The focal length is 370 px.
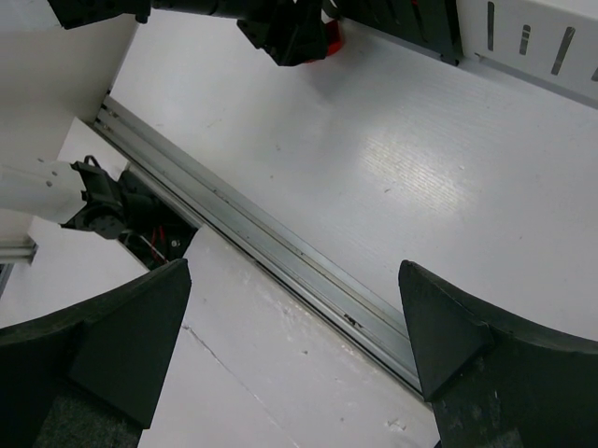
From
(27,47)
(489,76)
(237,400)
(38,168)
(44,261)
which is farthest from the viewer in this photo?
(44,261)

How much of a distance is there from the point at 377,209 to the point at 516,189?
0.144 m

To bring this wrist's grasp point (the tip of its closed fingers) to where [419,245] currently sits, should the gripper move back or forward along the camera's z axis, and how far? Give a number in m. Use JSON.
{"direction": "forward", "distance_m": 0.258}

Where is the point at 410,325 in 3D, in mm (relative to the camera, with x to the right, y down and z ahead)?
(37, 38, 132)

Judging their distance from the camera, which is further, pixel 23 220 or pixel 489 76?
pixel 23 220

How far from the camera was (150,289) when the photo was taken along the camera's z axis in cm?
11.3

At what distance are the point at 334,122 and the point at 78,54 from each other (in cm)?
51.4

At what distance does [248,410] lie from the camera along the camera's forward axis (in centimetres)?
49.5

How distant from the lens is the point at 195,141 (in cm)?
57.1

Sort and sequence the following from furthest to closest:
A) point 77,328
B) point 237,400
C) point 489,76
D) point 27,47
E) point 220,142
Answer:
1. point 27,47
2. point 220,142
3. point 237,400
4. point 489,76
5. point 77,328

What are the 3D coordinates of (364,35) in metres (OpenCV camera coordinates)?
(0.071, -0.232, 0.453)

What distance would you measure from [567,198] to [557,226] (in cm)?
2.8

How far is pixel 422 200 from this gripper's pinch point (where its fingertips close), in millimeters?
295

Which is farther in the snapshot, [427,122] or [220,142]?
[220,142]

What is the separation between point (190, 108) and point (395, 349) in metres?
0.465

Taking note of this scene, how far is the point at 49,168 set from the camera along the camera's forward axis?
426mm

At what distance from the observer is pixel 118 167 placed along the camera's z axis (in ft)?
2.113

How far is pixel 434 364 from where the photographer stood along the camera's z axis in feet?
0.351

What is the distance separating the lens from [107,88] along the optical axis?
719mm

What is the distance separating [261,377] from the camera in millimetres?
485

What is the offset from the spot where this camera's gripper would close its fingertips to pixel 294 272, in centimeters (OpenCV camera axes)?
(-1.1, 4.8, 33.7)

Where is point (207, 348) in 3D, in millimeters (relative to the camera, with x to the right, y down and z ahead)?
(-146, 186, 535)

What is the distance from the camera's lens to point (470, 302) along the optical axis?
9.7 centimetres

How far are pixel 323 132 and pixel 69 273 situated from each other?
571 mm

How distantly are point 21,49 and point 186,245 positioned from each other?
16.81 inches

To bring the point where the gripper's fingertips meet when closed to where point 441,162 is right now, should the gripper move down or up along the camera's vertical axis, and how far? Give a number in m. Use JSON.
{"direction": "up", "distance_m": 0.083}

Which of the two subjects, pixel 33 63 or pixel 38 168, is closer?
pixel 38 168
